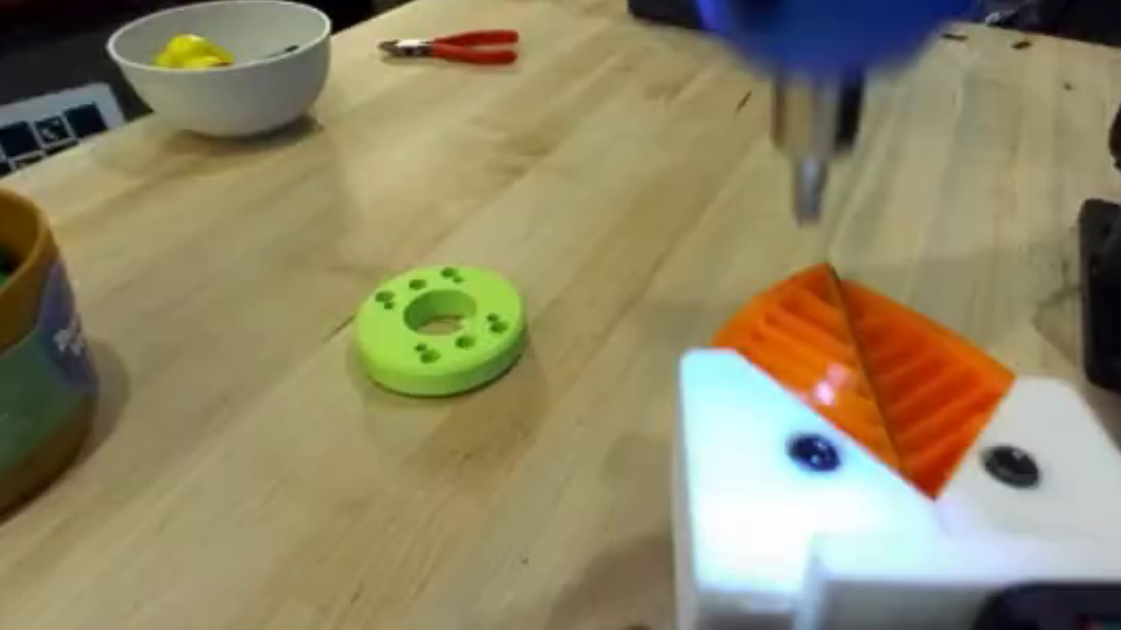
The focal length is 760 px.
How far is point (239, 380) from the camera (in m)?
0.387
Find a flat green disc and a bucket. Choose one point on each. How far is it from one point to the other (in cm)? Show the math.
Flat green disc: pixel (445, 326), depth ~ 42.0 cm
Bucket: pixel (26, 370), depth ~ 30.1 cm
Difference across the image ~ 13.5 cm
Depth difference = 42.0 - 30.1 = 11.9 cm
Total distance = sqrt(difference across the image**2 + depth difference**2) = sqrt(13.5**2 + 11.9**2) = 18.0 cm
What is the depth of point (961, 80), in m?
0.748
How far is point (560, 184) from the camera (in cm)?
55.6
